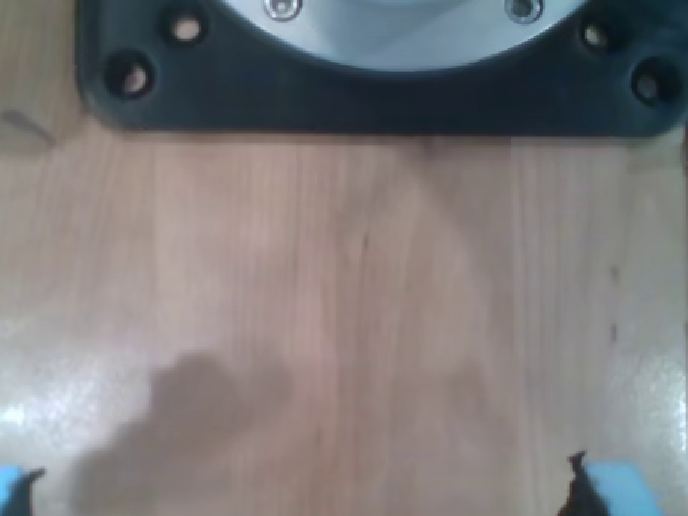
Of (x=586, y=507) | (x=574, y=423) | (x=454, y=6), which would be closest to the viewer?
(x=586, y=507)

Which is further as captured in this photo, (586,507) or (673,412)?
(673,412)

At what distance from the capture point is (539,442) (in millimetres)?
221

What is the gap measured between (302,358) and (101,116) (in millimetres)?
72

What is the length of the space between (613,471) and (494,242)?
10.4cm

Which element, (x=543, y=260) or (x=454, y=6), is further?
(x=543, y=260)

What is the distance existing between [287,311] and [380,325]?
2.2 cm

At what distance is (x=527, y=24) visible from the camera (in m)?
0.198

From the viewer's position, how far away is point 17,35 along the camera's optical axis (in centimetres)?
21.3

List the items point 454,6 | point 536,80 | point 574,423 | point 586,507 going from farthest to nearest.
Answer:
point 574,423 > point 536,80 > point 454,6 > point 586,507

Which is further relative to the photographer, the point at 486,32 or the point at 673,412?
the point at 673,412

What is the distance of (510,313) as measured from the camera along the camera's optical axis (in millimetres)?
221

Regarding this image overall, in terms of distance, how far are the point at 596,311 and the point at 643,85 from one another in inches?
2.18

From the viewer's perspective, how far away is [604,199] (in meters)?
0.224

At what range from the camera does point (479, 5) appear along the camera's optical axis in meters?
0.175

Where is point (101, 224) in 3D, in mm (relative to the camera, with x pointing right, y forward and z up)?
(-56, 213, 8)

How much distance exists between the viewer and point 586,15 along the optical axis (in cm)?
20.3

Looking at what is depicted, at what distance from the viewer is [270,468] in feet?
0.705

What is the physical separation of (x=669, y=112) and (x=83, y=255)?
0.467 ft

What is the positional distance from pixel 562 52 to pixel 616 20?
1.3 centimetres

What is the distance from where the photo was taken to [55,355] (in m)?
0.211

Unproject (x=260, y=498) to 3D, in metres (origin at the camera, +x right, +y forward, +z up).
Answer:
(-0.019, 0.215, -0.056)

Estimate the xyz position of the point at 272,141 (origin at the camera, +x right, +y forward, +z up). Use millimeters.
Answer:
(-17, 217, 28)
